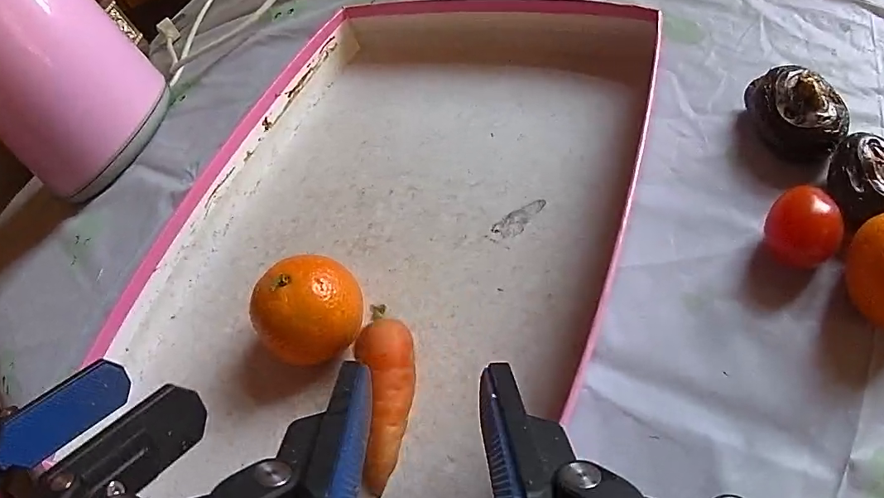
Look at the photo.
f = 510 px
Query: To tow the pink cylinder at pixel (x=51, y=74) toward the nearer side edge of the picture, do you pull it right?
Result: No.
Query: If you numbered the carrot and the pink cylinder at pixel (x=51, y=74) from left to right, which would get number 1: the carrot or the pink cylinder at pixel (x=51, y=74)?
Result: The pink cylinder.
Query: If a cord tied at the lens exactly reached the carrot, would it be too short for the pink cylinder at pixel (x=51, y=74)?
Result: Yes.
